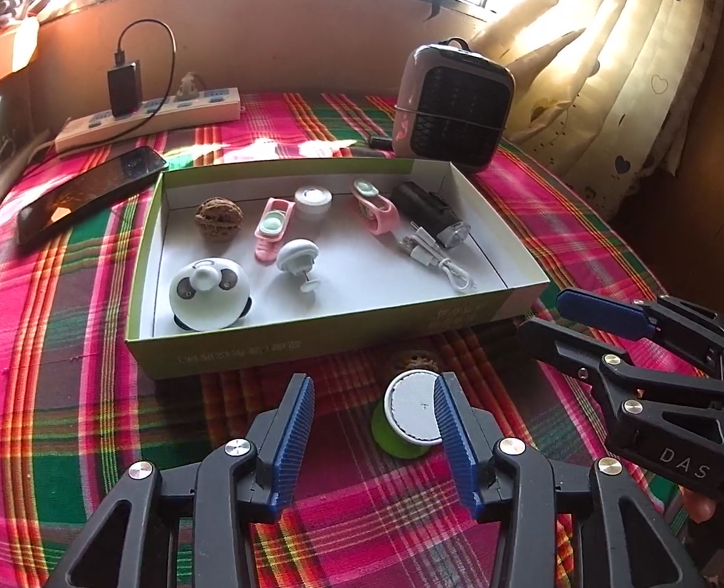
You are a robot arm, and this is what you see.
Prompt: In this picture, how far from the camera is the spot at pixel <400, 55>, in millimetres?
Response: About 482 millimetres.

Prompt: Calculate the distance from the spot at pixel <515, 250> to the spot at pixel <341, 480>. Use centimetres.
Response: About 18.5 centimetres.

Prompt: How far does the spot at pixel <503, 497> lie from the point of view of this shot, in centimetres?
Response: About 6.2 centimetres.

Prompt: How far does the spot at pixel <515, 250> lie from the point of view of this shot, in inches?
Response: About 8.7 inches.

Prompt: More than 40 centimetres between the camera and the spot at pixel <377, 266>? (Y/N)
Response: N.

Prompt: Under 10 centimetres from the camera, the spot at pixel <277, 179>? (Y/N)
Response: N.

